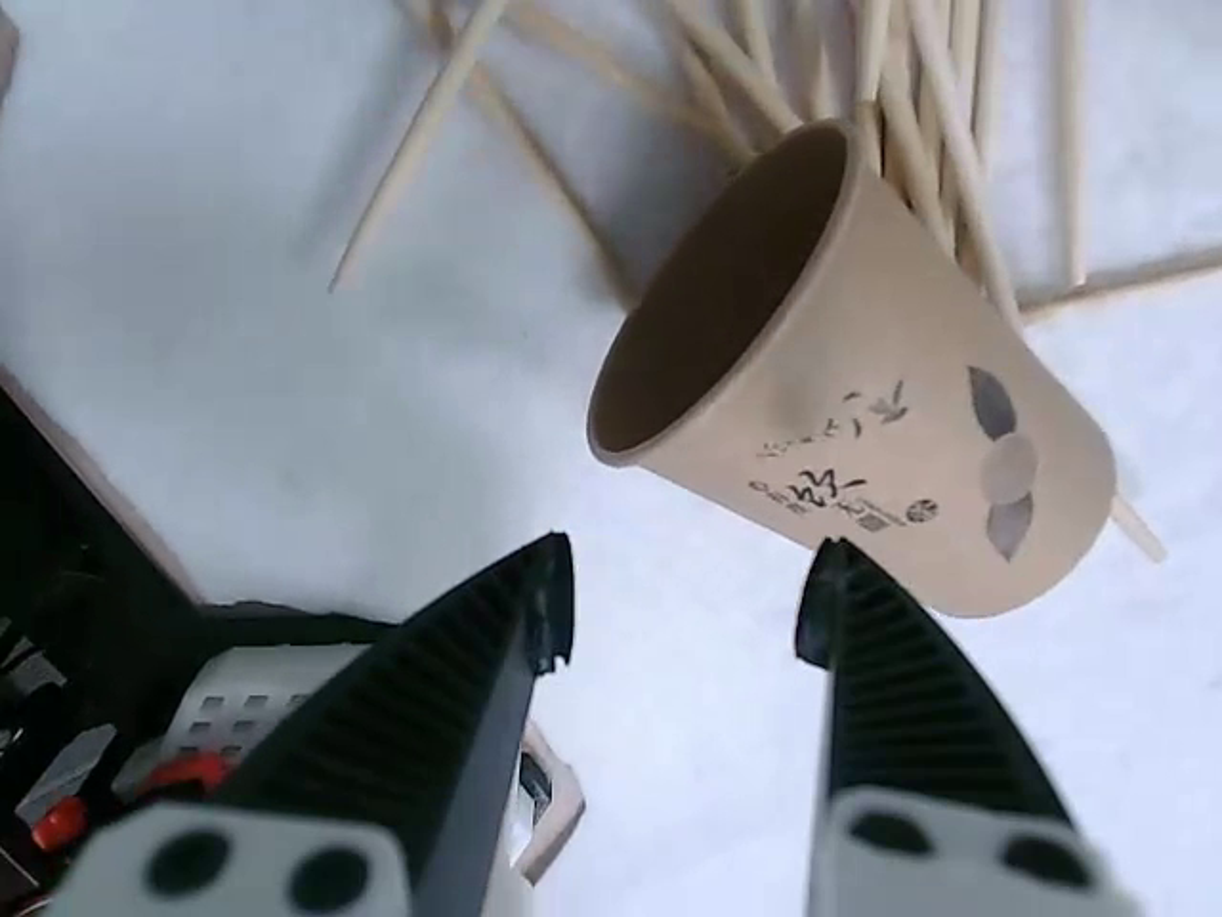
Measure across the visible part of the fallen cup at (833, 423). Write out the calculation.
Real span ≈ 9.7 cm
Endpoints: (682, 240), (991, 616)
Span in pixels = √((991 − 682)² + (616 − 240)²) = 487 px
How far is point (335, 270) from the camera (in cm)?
20.0
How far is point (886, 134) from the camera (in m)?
0.19
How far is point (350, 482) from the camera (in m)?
0.22
